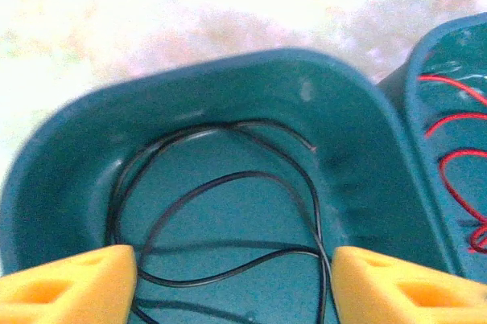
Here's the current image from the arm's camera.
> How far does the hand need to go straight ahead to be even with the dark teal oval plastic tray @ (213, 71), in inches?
About 2.2 inches
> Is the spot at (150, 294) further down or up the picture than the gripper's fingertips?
Down
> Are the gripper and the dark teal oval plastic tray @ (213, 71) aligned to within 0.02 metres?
Nope
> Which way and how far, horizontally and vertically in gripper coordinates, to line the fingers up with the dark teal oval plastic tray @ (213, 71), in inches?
Left: 0.3 inches, up: 1.4 inches
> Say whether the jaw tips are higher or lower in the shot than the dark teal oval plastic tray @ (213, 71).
Lower
